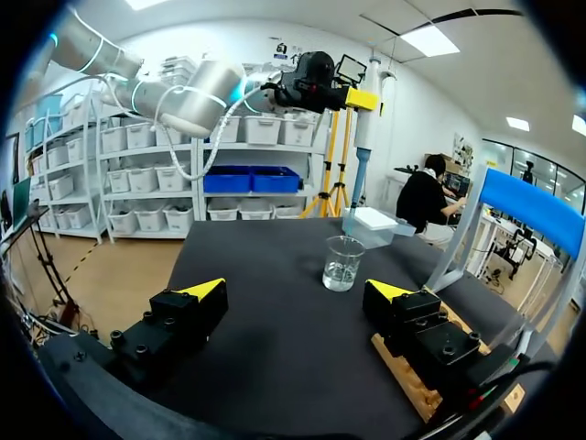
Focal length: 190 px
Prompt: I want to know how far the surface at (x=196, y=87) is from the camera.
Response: 23.9 cm

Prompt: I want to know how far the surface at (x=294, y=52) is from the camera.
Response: 170.0 cm

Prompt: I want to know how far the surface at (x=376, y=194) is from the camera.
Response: 270.0 cm

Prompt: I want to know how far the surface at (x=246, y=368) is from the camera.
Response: 16.8 cm

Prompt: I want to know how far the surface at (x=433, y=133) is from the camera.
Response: 263.6 cm

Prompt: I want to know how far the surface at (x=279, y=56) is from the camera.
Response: 168.3 cm

